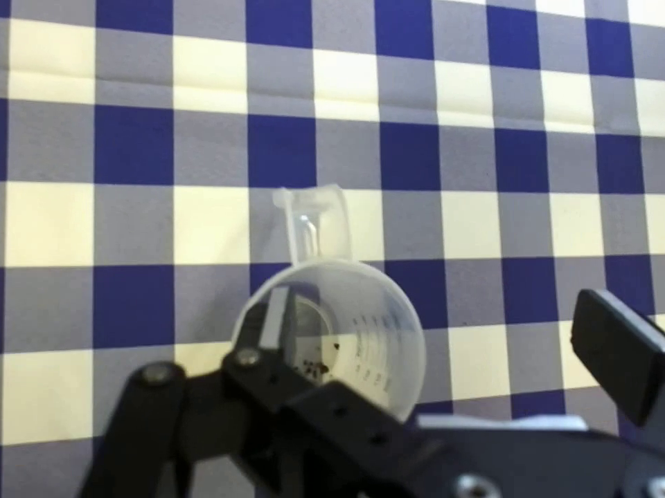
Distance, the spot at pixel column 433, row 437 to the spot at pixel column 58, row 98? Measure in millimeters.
274 millimeters
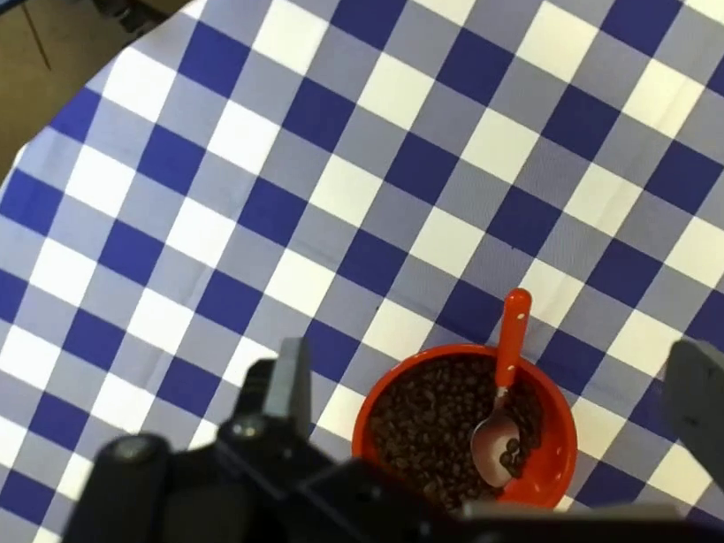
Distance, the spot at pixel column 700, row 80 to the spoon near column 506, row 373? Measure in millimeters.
252 millimeters
